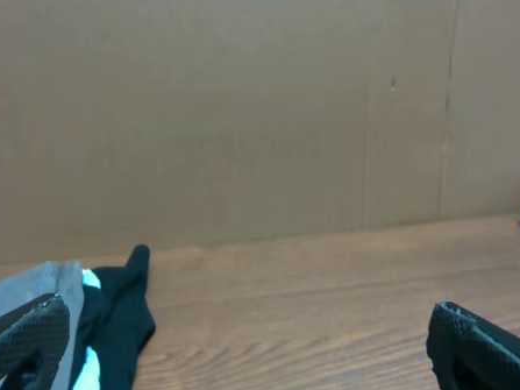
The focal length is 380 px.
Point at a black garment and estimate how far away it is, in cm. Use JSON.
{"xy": [116, 321], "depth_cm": 44.2}
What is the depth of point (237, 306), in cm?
49.9
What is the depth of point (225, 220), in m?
0.658
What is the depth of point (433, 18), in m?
0.576
